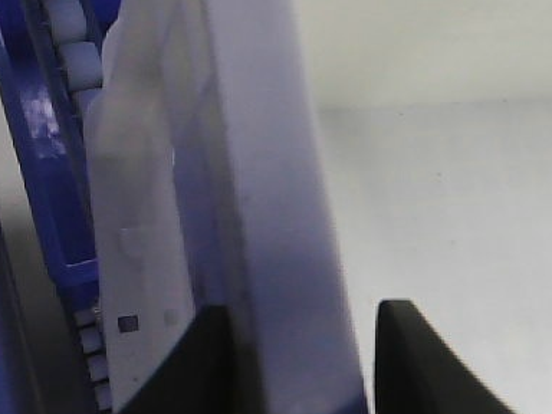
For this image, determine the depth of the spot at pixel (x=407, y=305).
4.5 inches

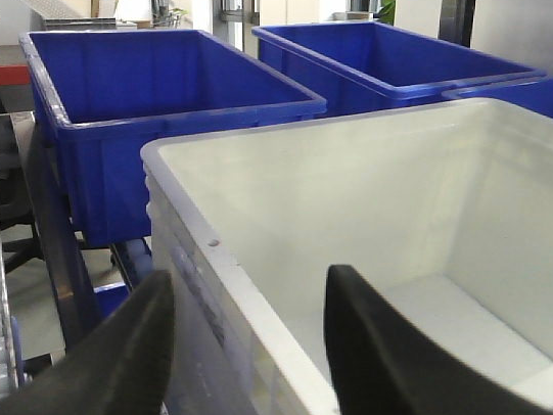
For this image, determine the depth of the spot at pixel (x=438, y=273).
24.7 inches

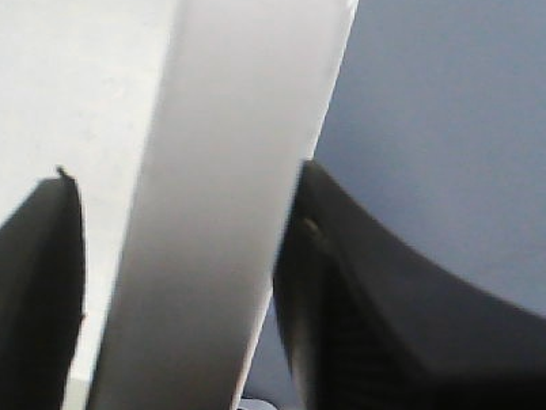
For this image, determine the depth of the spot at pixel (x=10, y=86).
11.1 inches

